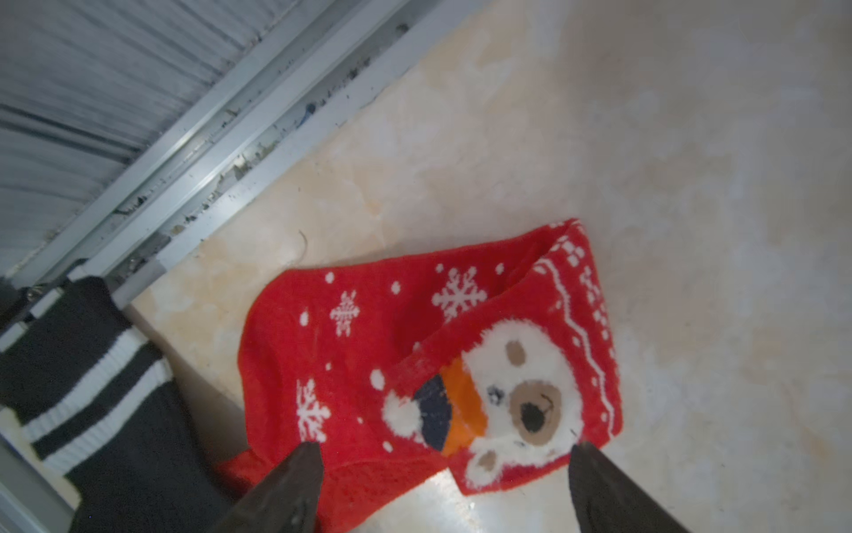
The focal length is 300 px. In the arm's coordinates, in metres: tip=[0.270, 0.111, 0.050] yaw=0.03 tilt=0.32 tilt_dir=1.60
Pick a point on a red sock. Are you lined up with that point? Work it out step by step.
Red sock: pixel (415, 368)
Where the gripper would land: (436, 438)
Offset right in the picture ≈ -0.007 m
Offset up in the picture ≈ 0.021 m
Picture right, in the arm's axes = (cos(yaw), sin(yaw)) = (cos(0.03), sin(0.03)) = (1.000, 0.030)
Picture up, in the arm's axes = (-sin(yaw), cos(yaw)) = (-0.030, 1.000)
Move = offset right * picture right + offset up * picture up = -0.007 * (1.000, 0.030) + 0.021 * (-0.030, 1.000) = (-0.008, 0.021) m
New position = tip + move = (0.270, 0.111) + (-0.008, 0.021) = (0.262, 0.132) m
Distance to move = sqrt((-0.008)^2 + 0.021^2) = 0.022 m
Lined up (within 0.02 m)? 0.022 >= 0.02, so no
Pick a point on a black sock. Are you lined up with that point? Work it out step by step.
Black sock: pixel (92, 391)
Where the gripper would land: (436, 438)
Offset right in the picture ≈ -0.156 m
Offset up in the picture ≈ -0.001 m
Picture right, in the arm's axes = (cos(yaw), sin(yaw)) = (cos(0.03), sin(0.03)) = (1.000, 0.030)
Picture up, in the arm's axes = (-sin(yaw), cos(yaw)) = (-0.030, 1.000)
Move = offset right * picture right + offset up * picture up = -0.156 * (1.000, 0.030) + (-0.001) * (-0.030, 1.000) = (-0.156, -0.006) m
New position = tip + move = (0.270, 0.111) + (-0.156, -0.006) = (0.114, 0.105) m
Distance to move = sqrt((-0.156)^2 + (-0.006)^2) = 0.156 m
Lined up (within 0.02 m)? 0.156 >= 0.02, so no
